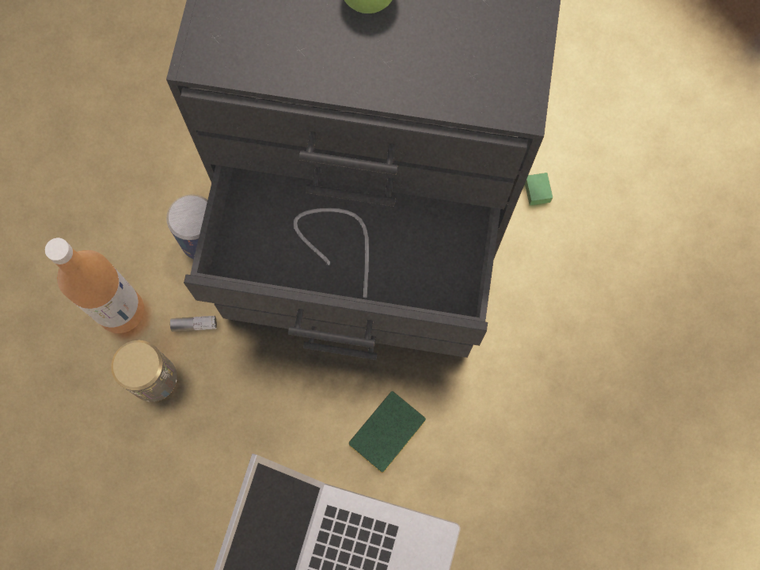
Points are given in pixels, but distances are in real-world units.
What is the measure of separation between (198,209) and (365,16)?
47.4 cm

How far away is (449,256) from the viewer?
124.7 cm

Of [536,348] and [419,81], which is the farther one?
[536,348]

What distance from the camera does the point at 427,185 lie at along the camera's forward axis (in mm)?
1131

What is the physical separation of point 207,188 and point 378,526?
0.613 meters

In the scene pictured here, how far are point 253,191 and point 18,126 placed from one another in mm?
522

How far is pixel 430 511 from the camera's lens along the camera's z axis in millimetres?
1352

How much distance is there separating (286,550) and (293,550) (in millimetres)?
17

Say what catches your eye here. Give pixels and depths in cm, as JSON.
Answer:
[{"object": "can", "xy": [144, 370], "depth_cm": 129.9}, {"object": "bottle", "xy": [96, 286], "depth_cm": 123.9}]

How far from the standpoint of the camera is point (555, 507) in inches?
53.35

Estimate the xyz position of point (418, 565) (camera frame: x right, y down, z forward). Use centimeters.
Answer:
(5.6, 41.0, 131.9)

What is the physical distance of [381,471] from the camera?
4.407ft

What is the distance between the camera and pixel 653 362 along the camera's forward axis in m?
1.420

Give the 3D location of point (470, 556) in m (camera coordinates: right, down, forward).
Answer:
(0.134, 0.401, 1.334)

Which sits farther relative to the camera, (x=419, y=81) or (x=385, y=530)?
(x=385, y=530)

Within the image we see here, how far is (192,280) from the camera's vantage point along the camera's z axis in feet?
3.768

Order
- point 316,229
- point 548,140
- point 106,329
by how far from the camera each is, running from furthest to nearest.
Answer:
point 548,140 → point 106,329 → point 316,229

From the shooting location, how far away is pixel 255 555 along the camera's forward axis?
1213mm
